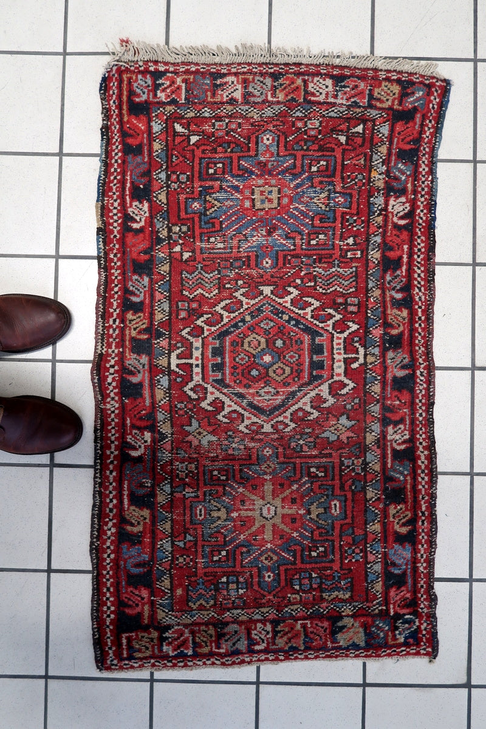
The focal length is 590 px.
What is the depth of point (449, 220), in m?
1.14
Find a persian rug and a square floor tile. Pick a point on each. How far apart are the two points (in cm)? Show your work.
Persian rug: at (266, 361), depth ≈ 112.8 cm
Square floor tile: at (452, 527), depth ≈ 114.9 cm
Difference across the image ≈ 48.6 cm
Depth difference = 114.9 − 112.8 = 2.1 cm
Distance = √(difference across the image² + depth difference²) = √(48.6² + 2.1²) = 48.6 cm
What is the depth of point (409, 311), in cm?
112.4
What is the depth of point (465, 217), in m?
1.14
